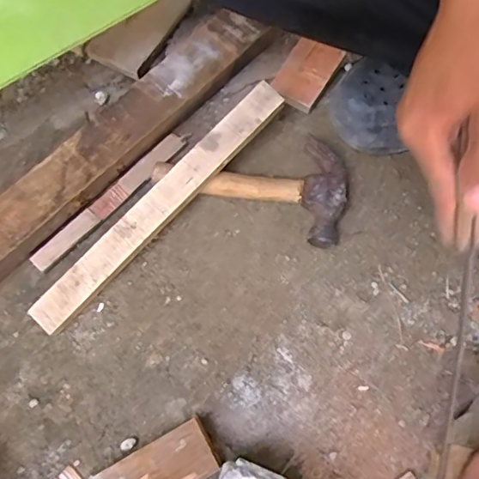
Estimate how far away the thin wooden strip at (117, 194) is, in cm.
58.7
